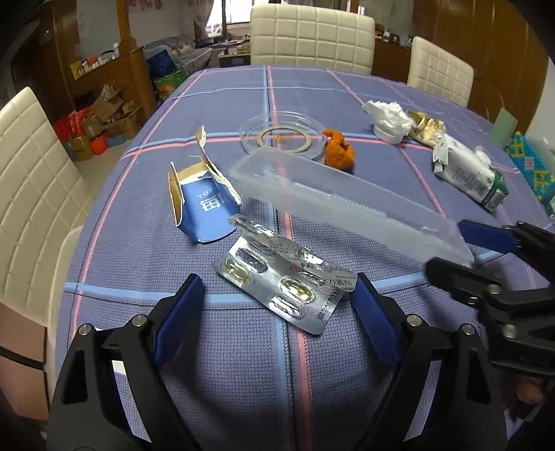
Query: Okay, the spot at pixel (386, 93) versus the spot at pixel (146, 246): which one's closer to the camera?
Result: The spot at pixel (146, 246)
Query: Find the depth of the spot at pixel (308, 74).
Result: Approximately 38 centimeters
Query: Would you say the spot at pixel (176, 138) or the spot at pixel (302, 80) is farther from the camera?
Result: The spot at pixel (302, 80)
Query: I'd like the distance from the camera to the spot at pixel (129, 140).
Result: Approximately 164 centimeters
Query: The spot at pixel (259, 263) — depth?
Result: Approximately 12 centimeters
Query: Quick check: how far is the spot at pixel (386, 93) from the spot at pixel (259, 263)?
Result: Approximately 45 centimeters
